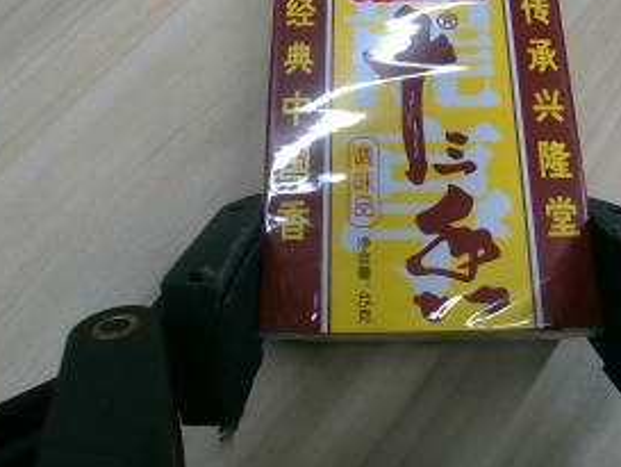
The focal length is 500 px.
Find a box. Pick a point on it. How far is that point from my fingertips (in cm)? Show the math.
Where the fingertips would meet: pixel (419, 231), depth ≈ 11.4 cm
Box: pixel (428, 238), depth ≈ 8.2 cm
Forward = object depth − fingertip depth = 8.2 − 11.4 = -3.2 cm
Right of the fingertips ≈ -0.1 cm
Down from the fingertips ≈ -0.1 cm
Straight-line distance = √(forward² + right² + down²) = √((-3.2)² + (-0.1)² + (-0.1)²) = 3.2 cm
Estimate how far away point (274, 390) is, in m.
0.104
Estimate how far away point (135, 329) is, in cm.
6.3
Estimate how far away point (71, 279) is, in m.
0.109
